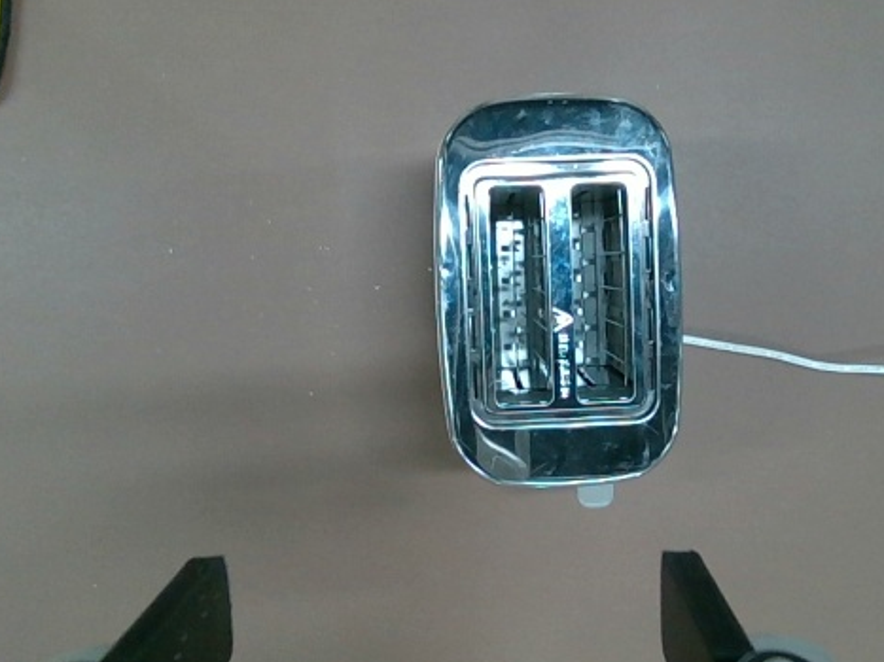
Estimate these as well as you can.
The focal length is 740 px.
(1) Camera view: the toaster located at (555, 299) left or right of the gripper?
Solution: Right
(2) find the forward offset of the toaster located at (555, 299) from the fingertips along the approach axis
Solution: 31.3 cm
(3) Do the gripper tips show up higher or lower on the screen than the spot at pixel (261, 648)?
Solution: Higher
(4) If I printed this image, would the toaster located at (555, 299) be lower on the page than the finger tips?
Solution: No
